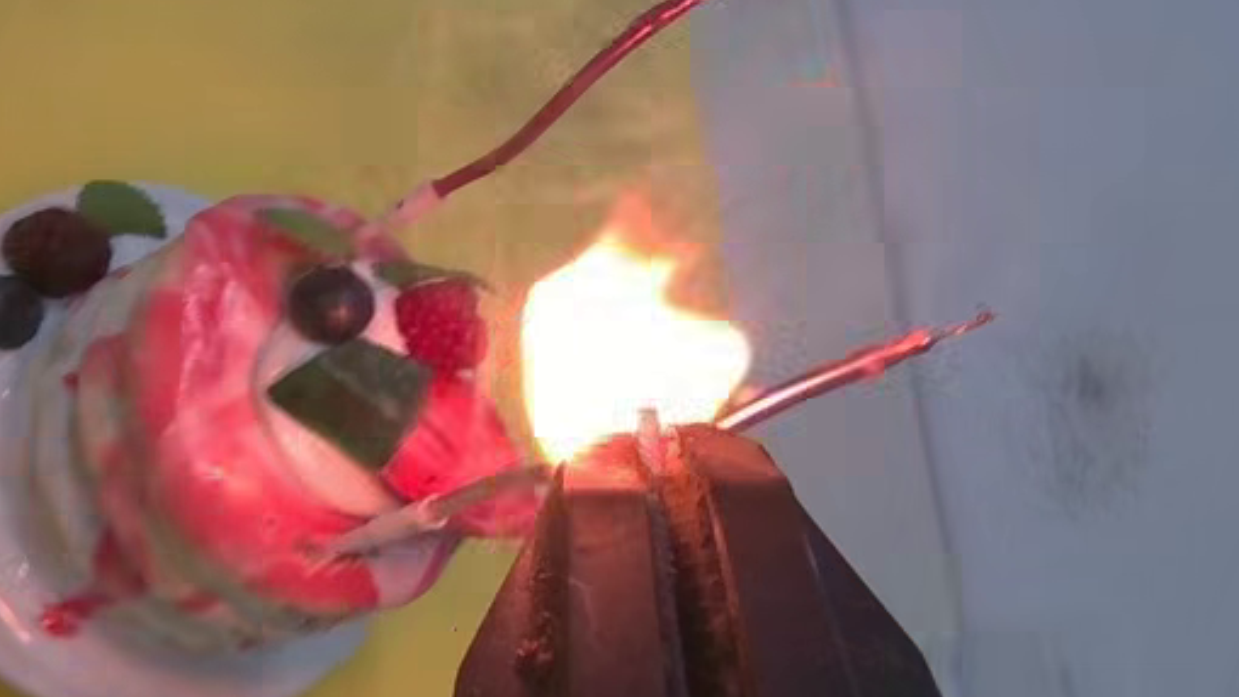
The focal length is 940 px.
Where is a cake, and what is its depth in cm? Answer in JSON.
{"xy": [263, 384], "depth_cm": 15.6}
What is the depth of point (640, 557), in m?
0.07
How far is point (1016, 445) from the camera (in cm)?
59.4
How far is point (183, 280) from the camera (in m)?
0.16
